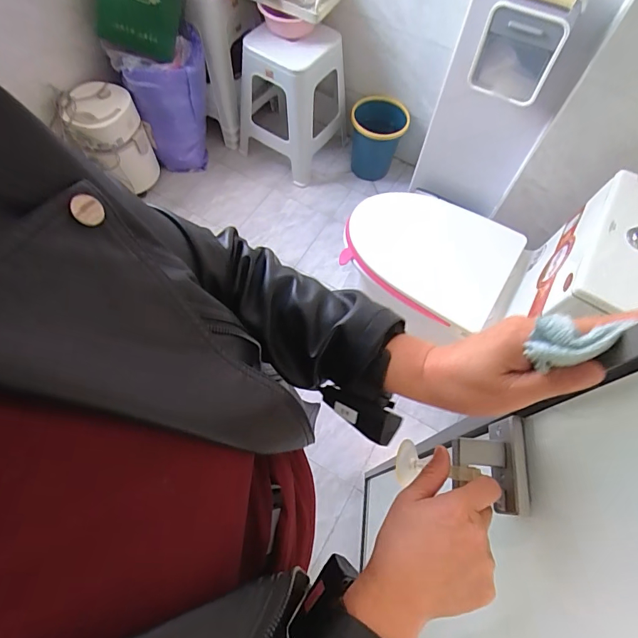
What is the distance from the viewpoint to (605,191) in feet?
2.96

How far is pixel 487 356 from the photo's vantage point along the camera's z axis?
0.923ft

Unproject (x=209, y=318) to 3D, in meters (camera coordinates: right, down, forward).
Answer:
(-0.067, -0.001, 0.245)

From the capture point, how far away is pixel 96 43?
55.44 inches

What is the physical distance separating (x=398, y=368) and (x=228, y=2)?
159.3 cm

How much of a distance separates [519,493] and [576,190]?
1.04 metres

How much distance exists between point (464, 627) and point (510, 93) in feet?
4.11

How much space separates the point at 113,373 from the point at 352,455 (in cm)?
118.6

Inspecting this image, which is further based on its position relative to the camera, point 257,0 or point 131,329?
point 257,0

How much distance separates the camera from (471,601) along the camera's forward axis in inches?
11.82

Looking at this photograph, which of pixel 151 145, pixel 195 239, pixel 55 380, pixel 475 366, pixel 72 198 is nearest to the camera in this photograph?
pixel 55 380

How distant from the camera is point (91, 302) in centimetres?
18.5

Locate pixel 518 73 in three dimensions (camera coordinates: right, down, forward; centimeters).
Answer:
(50.4, -62.1, 101.9)

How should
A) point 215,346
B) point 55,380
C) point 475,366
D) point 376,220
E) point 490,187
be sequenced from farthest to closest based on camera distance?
point 490,187, point 376,220, point 475,366, point 215,346, point 55,380

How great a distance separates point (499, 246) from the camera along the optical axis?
117.5 cm

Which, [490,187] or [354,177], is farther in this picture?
[354,177]

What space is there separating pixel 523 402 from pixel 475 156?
1.32 meters

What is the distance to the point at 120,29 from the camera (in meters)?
1.35

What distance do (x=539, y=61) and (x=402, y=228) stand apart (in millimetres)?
521

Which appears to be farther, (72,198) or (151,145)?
(151,145)

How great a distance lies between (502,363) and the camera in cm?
27.6

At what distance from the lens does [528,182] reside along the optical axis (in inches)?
45.44

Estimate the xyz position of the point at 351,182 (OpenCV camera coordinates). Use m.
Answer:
(0.140, -0.594, 1.751)
